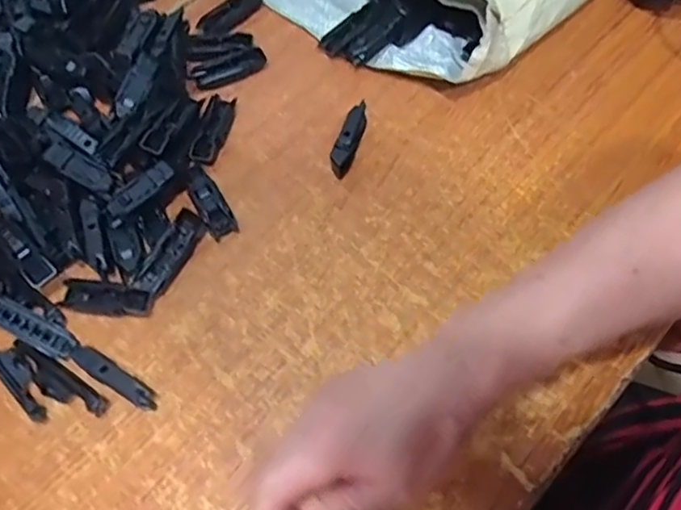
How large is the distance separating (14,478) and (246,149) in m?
0.288

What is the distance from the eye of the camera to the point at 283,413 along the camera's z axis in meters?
0.397

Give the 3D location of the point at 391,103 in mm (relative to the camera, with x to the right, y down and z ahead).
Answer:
(43, -129, 510)

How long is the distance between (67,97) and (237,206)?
7.15 inches

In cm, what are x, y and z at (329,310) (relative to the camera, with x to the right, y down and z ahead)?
(-0.8, 4.0, 43.1)

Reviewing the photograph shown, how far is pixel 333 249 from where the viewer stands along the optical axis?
45.2cm

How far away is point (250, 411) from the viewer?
0.400 metres

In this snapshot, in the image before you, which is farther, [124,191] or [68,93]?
[68,93]

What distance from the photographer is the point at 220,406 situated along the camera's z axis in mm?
403

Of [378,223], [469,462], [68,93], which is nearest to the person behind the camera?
[469,462]

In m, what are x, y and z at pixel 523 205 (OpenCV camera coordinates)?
(0.141, -0.038, 0.462)

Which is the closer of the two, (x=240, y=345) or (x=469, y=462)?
(x=469, y=462)

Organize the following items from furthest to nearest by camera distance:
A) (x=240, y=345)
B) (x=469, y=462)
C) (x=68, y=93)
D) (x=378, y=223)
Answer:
(x=68, y=93), (x=378, y=223), (x=240, y=345), (x=469, y=462)

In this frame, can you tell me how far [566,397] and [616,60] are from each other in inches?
11.89

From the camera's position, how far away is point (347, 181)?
0.479m

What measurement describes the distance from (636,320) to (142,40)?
1.455ft

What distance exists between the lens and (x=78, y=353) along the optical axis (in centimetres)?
40.5

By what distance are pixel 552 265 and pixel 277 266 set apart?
207 millimetres

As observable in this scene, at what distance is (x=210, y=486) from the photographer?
0.380 metres

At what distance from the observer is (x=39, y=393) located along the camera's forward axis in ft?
1.324

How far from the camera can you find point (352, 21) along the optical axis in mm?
542

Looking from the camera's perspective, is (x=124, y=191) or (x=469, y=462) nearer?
(x=469, y=462)

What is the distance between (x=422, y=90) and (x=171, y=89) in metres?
0.210
